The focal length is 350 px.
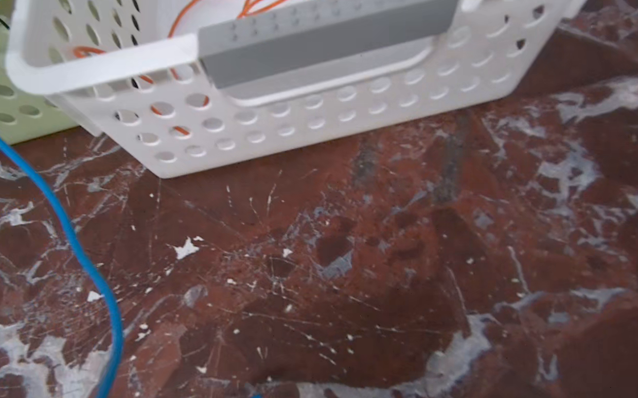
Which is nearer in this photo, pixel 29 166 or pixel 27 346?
pixel 27 346

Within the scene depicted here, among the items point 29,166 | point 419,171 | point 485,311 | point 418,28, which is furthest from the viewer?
point 29,166

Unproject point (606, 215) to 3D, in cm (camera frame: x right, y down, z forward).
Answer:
(13.0, 0.7, 15.9)

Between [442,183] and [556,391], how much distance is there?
93mm

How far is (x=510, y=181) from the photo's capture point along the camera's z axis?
0.170 metres

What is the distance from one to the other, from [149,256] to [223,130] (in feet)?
0.240

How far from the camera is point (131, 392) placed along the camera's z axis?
0.149 meters

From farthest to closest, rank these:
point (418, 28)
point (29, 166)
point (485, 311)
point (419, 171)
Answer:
1. point (29, 166)
2. point (419, 171)
3. point (485, 311)
4. point (418, 28)

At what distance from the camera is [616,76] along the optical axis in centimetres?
18.6

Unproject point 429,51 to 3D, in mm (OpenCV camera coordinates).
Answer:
(43, -53, 139)

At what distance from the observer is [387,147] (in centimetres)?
18.4

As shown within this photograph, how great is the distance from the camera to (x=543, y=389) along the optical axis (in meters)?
0.135

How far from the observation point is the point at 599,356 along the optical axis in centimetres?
13.7

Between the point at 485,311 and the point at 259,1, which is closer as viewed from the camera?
the point at 485,311

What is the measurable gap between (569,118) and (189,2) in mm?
234

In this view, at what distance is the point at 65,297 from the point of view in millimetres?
170

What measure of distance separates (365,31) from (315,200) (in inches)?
3.29

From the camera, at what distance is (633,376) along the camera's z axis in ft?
0.439

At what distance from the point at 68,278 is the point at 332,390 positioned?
0.469ft

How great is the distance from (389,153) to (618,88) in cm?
12.1

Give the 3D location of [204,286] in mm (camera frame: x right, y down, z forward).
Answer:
(-56, 40, 165)

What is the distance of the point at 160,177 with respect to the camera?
0.192 metres

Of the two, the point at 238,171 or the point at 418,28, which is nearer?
the point at 418,28
